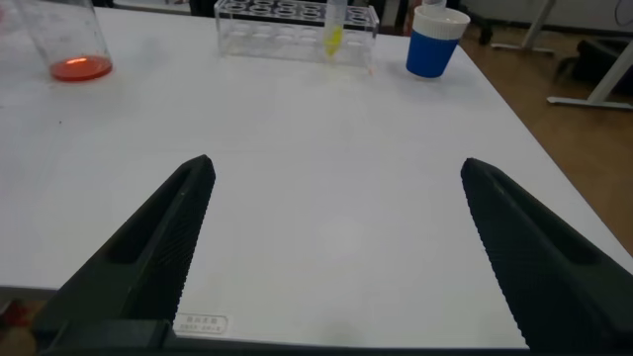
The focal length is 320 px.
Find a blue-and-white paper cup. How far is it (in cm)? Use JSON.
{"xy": [438, 28], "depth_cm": 43.3}
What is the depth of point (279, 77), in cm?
46.4
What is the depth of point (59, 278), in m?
0.221
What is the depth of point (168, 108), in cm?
38.5
